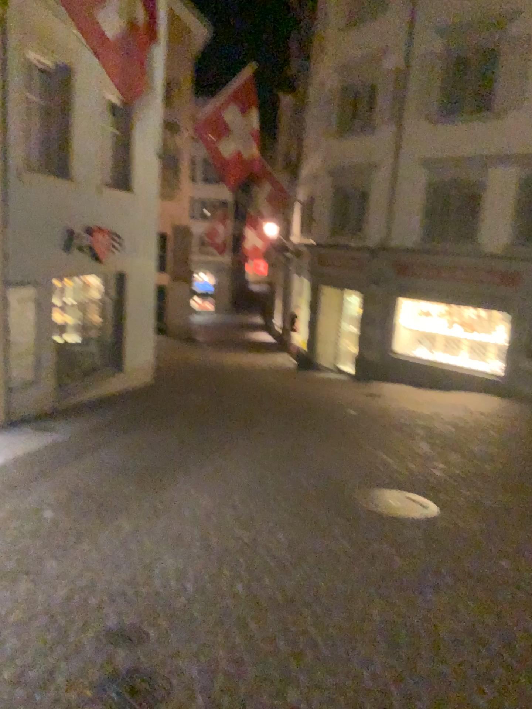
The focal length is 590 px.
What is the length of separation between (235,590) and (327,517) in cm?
141

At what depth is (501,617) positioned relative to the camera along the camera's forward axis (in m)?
3.28

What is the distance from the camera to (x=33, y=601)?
3.13 m

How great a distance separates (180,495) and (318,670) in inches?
97.4

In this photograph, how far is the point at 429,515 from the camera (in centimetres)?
486

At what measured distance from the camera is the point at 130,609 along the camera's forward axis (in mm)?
3117

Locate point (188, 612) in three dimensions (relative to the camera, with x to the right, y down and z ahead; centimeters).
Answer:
(-40, 139, 312)

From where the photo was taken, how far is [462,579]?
12.4 ft

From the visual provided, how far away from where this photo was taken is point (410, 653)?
285 centimetres

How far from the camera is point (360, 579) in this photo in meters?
3.67

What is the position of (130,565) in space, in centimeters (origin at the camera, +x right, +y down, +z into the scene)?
(-83, 135, 366)

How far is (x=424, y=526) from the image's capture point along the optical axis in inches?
182

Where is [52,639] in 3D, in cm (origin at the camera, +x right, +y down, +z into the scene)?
(-99, 137, 278)

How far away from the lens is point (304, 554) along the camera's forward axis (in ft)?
13.1
